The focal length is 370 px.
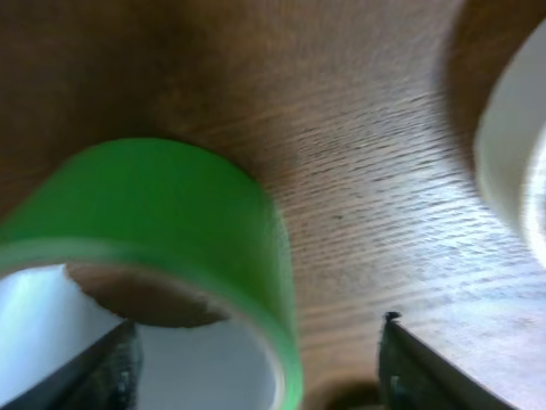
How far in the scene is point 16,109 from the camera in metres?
0.10

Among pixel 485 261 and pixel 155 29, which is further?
pixel 485 261

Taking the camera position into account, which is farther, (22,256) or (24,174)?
(24,174)

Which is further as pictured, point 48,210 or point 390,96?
point 390,96

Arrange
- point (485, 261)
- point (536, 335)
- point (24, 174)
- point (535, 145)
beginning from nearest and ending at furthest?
point (535, 145) → point (24, 174) → point (485, 261) → point (536, 335)

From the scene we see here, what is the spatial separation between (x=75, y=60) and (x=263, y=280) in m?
0.08

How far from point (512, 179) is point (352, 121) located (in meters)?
0.04

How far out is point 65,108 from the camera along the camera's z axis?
0.336 feet

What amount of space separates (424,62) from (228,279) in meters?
0.08

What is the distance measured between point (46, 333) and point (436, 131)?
0.452ft

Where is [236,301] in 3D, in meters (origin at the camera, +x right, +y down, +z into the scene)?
(-0.007, 0.019, 0.074)

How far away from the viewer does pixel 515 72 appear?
0.10 metres

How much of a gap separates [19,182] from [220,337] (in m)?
0.09

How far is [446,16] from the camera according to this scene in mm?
93

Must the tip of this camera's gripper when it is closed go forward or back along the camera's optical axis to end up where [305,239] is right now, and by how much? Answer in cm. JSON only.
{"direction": "forward", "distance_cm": 3.4}

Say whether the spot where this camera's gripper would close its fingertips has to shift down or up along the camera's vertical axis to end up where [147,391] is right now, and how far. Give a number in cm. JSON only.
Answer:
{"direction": "down", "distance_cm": 3.2}

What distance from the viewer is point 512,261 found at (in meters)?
0.14

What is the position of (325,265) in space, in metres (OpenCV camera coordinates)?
(0.019, 0.022, 0.135)

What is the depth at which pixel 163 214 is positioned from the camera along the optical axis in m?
0.08

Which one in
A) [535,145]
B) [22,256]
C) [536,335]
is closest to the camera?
[22,256]

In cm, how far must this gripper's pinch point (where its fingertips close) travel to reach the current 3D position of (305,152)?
5.5

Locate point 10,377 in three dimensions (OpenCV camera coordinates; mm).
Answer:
(-74, 48, 100)

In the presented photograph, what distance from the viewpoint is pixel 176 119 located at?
0.344 feet

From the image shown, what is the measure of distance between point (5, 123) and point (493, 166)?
0.463 ft

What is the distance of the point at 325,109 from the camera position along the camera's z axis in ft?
0.34

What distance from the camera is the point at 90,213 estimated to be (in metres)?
0.07

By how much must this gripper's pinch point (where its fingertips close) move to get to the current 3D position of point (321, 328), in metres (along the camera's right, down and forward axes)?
(0.023, 0.016, 0.057)
